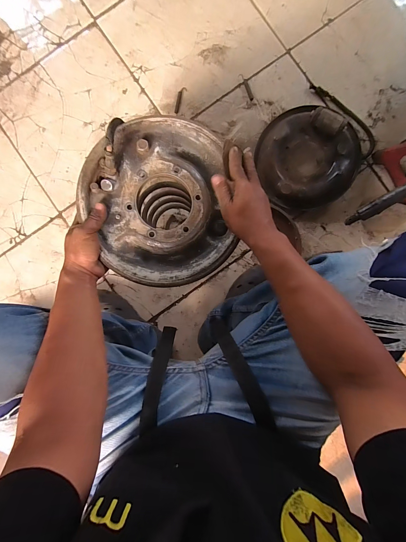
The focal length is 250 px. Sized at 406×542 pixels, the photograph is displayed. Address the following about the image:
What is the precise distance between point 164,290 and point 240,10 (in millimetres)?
829

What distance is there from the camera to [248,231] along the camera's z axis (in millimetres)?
353

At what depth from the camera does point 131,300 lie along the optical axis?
72.8 centimetres

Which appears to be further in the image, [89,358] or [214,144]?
[214,144]

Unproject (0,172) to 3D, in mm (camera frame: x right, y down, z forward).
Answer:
(-602, -293, 743)

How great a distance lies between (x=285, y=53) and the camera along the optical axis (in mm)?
712

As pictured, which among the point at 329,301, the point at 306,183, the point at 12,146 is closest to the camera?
the point at 329,301

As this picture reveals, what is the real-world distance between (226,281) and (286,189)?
0.979 ft

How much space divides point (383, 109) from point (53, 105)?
94.7cm

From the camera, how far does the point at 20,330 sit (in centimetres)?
33.5

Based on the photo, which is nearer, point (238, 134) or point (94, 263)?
point (94, 263)

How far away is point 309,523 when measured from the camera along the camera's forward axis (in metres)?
0.184

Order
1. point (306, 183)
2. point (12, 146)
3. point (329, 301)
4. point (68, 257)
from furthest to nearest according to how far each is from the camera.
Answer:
point (12, 146), point (306, 183), point (68, 257), point (329, 301)

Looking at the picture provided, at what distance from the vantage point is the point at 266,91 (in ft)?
2.339

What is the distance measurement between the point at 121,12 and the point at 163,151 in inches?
25.19

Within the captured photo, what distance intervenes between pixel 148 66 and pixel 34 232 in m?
0.585

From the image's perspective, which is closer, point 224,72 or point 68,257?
point 68,257

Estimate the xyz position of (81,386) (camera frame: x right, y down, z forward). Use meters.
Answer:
(-0.146, 0.139, 0.301)

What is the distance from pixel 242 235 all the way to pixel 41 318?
315 mm

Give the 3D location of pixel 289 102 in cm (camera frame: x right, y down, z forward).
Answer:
(24.5, -47.9, 71.0)

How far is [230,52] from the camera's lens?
715 mm

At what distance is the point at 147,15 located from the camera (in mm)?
718

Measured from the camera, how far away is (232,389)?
36.2 centimetres
